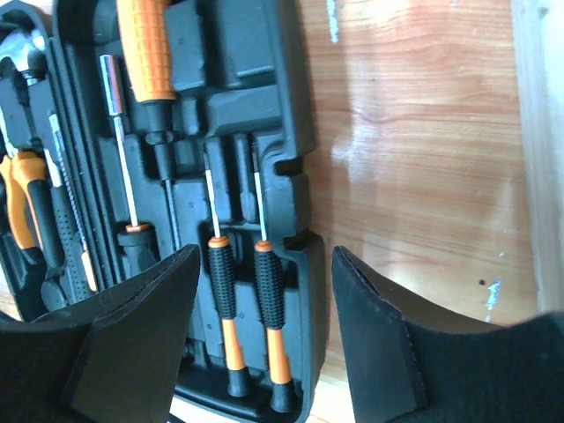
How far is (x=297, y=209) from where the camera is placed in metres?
0.153

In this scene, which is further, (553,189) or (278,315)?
(278,315)

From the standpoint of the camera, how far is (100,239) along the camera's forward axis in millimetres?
225

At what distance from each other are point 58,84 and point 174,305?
0.174 metres

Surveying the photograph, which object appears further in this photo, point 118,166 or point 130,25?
point 118,166

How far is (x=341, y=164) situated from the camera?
0.548ft

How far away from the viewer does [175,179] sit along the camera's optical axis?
7.56 inches

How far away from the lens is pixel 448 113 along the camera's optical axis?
0.140m

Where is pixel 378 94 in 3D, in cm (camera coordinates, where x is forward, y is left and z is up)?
(15.1, -4.4, 5.1)

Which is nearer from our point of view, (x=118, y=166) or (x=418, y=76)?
(x=418, y=76)

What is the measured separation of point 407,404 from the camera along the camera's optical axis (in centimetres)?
6.8

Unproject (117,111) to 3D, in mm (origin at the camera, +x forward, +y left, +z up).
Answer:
(200, 95, 57)

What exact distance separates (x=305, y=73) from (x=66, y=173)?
0.177 meters

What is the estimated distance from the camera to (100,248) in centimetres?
22.9

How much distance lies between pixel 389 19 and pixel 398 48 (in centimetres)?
1.3

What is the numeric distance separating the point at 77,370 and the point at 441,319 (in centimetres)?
7.1

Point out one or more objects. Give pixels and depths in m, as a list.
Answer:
- large orange-handled screwdriver [148,48]: 0.170 m

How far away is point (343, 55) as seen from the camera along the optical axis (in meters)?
0.155
